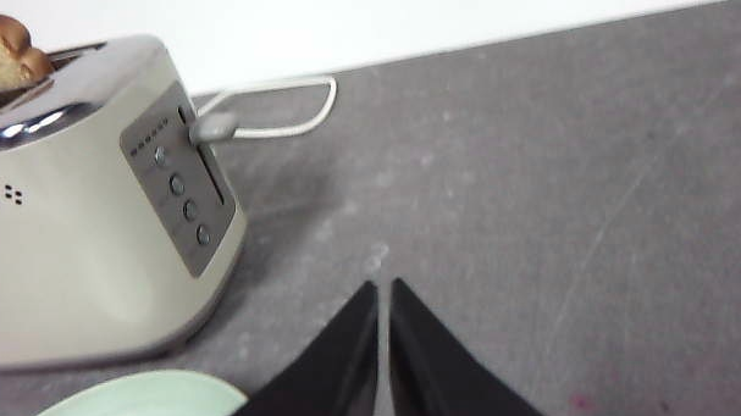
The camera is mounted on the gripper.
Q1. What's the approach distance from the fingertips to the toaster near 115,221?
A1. 17.3 cm

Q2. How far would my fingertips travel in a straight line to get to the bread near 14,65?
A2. 35.3 cm

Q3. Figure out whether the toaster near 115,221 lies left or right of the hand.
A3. Left

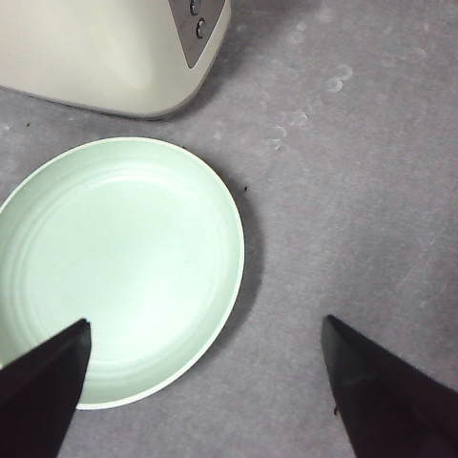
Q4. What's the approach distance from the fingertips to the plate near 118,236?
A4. 20.6 cm

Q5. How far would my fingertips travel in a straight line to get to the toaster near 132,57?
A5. 23.3 cm

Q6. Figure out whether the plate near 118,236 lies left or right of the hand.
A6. Left

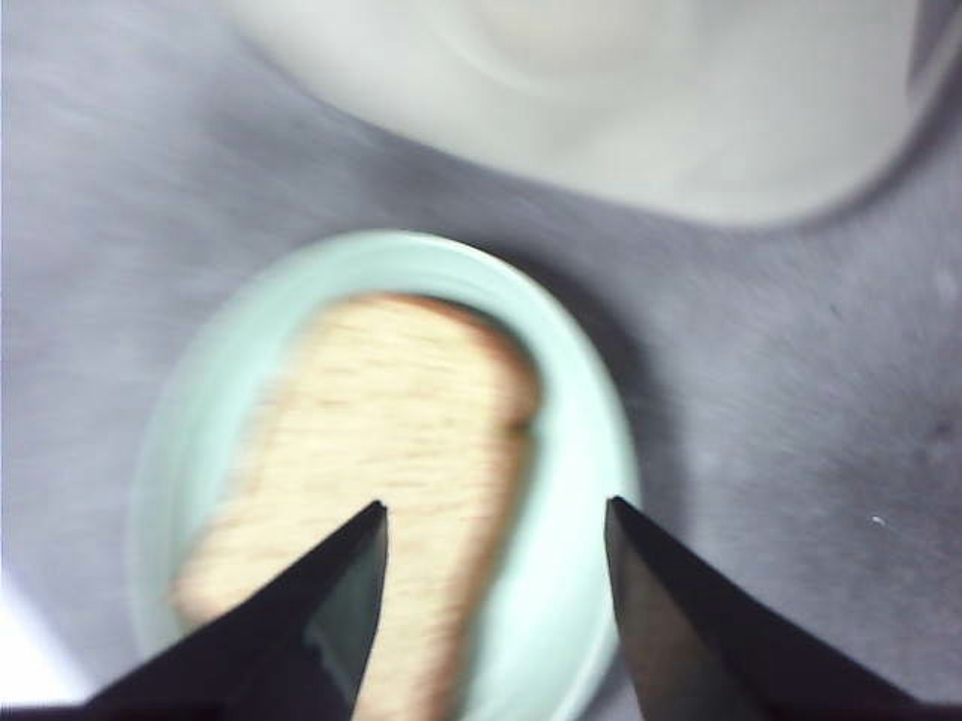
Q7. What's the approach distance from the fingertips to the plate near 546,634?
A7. 7.0 cm

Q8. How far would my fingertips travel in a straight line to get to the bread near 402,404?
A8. 12.2 cm

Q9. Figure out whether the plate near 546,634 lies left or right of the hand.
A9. Right

